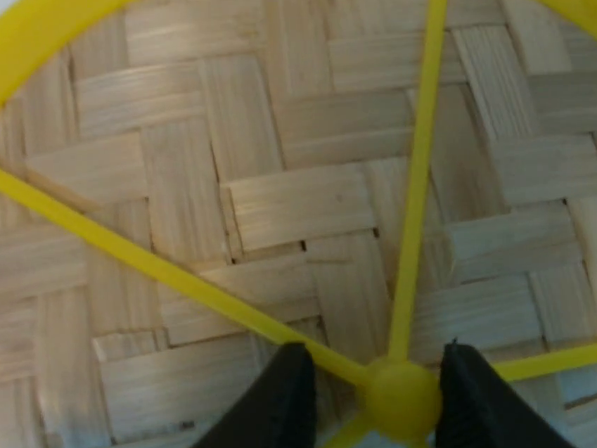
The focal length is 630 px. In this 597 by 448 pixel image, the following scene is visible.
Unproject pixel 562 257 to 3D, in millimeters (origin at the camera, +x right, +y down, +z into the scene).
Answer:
(55, 7, 129)

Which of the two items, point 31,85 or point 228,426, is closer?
point 228,426

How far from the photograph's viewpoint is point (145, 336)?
12.2 centimetres

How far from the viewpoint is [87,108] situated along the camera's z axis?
134 millimetres

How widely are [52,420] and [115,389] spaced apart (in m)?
0.01

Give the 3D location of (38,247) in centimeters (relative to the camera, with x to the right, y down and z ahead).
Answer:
(-5.0, 0.5, 12.8)

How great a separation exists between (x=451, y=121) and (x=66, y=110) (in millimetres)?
79

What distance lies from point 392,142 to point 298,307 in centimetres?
3.9

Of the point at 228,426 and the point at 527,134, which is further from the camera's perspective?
the point at 527,134

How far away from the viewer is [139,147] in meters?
0.13

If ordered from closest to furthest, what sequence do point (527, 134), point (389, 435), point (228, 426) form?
point (228, 426) < point (389, 435) < point (527, 134)

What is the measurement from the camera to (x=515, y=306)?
125 millimetres

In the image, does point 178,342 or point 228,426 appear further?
point 178,342

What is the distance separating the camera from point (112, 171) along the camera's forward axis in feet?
0.43

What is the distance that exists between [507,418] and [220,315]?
0.06 m

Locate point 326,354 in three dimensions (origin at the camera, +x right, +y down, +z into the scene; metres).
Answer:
(0.005, 0.024, 0.118)

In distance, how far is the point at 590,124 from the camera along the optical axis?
13.9 cm

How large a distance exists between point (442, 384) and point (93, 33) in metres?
0.10

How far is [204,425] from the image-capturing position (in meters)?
0.12

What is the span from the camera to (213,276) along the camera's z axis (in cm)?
12.3

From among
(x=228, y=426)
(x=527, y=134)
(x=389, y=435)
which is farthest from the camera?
(x=527, y=134)

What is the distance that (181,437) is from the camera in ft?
0.39

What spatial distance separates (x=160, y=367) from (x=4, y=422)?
0.101 ft
